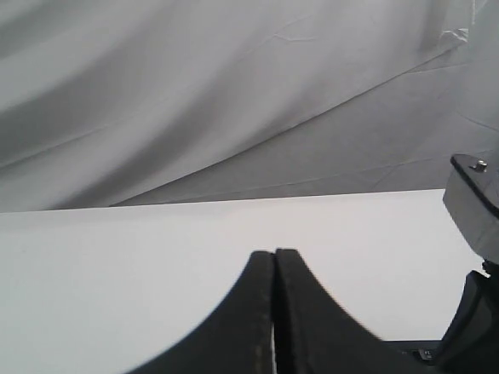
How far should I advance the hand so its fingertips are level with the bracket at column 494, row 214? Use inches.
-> 0.7 inches.
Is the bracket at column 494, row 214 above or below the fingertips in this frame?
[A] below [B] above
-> [B] above
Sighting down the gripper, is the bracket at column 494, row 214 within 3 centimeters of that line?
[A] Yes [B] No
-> [B] No
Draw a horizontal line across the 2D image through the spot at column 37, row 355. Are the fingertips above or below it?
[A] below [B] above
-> [B] above
